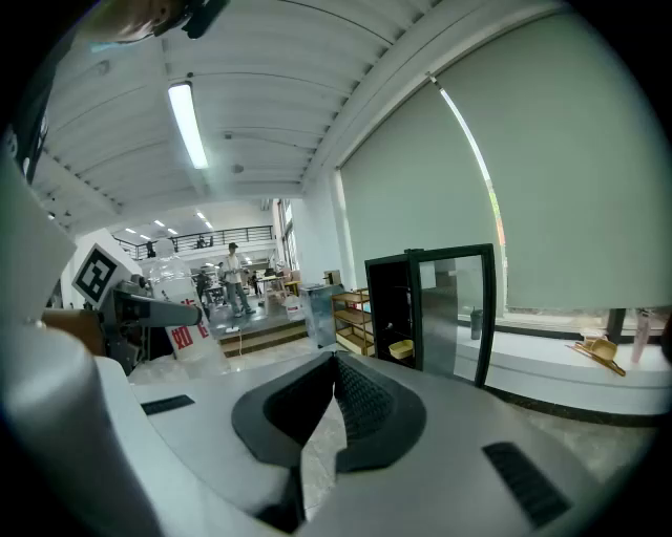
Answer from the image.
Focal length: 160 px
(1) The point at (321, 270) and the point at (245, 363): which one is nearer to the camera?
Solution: The point at (245, 363)
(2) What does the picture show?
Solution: A fisheye view over a gripper shows a bright, high-ceilinged workspace with a small black-framed cabinet with its door open, pale green window blinds, and a person standing in the background.
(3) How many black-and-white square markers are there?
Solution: There is one black-and-white square marker, on the left.
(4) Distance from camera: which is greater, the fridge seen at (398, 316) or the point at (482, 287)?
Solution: The fridge seen at (398, 316)
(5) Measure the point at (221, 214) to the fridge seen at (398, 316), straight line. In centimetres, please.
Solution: 642 centimetres
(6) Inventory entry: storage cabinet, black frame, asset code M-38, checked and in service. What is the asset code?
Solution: M-38
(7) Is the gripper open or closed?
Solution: The gripper looks open, with a gap between its black fingers.
